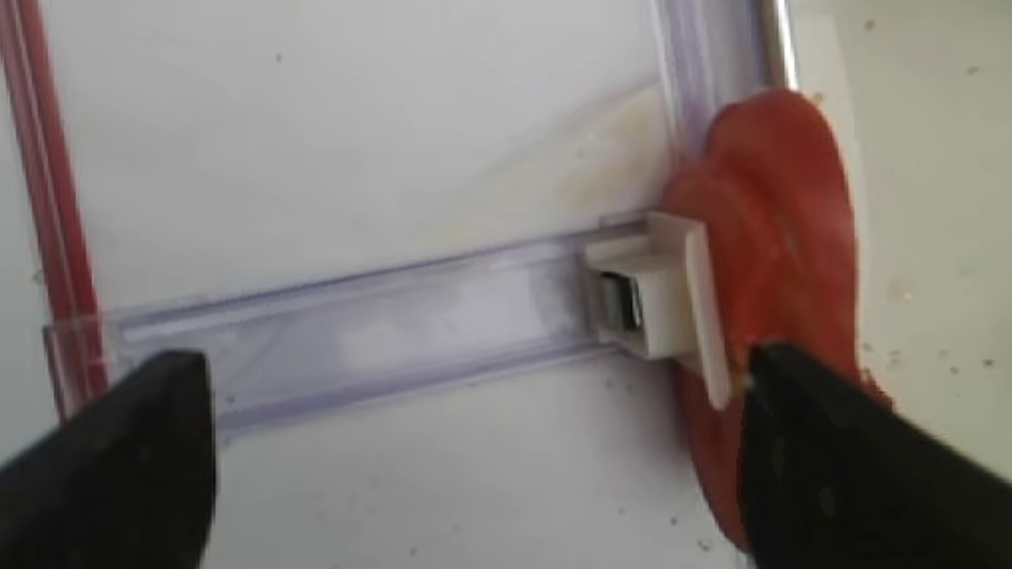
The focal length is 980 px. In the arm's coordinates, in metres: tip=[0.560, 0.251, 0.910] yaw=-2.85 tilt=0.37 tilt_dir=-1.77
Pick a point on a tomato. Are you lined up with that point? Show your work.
Tomato: pixel (771, 278)
Spot straight below the gripper: (381, 272)
Gap right in the picture ≈ 0.077 m
Gap up in the picture ≈ 0.004 m
Picture right, in the arm's axes = (cos(yaw), sin(yaw)) = (cos(-2.85), sin(-2.85)) = (-0.958, -0.287)
Picture up, in the arm's axes = (-sin(yaw), cos(yaw)) = (0.287, -0.958)
Move = gap right * picture right + gap up * picture up = 0.077 * (-0.958, -0.287) + 0.004 * (0.287, -0.958) = (-0.073, -0.026) m
Goal = tip + move = (0.560, 0.251) + (-0.073, -0.026) = (0.487, 0.225) m
Distance to move = sqrt((-0.073)^2 + (-0.026)^2) = 0.077 m
Lined up (within 0.02 m)? 0.077 >= 0.02, so no
